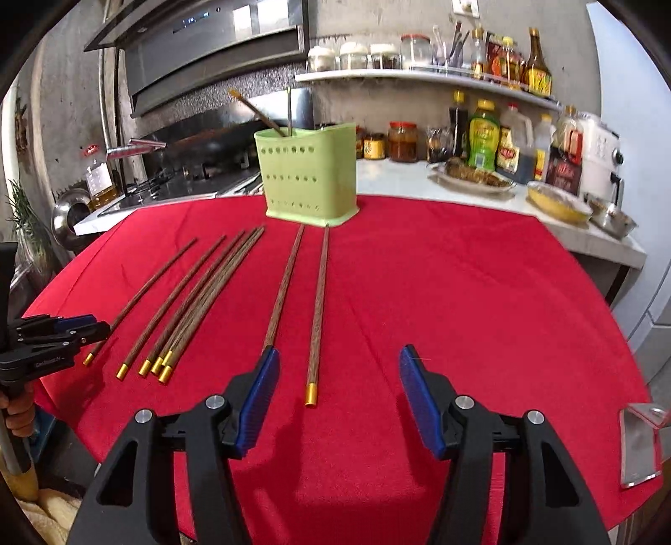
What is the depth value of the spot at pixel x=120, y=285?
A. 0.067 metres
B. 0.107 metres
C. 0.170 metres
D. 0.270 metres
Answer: D.
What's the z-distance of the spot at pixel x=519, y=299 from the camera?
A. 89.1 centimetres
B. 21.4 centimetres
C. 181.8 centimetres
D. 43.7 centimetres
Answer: B.
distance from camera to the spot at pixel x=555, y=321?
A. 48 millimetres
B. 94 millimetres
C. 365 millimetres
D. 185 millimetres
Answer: D.
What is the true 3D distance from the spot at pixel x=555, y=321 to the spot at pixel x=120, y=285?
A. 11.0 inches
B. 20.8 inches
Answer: B.
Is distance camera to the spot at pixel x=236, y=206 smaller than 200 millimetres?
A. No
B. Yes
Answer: A.
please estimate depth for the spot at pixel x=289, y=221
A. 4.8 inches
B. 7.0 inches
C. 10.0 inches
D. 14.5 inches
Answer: D.
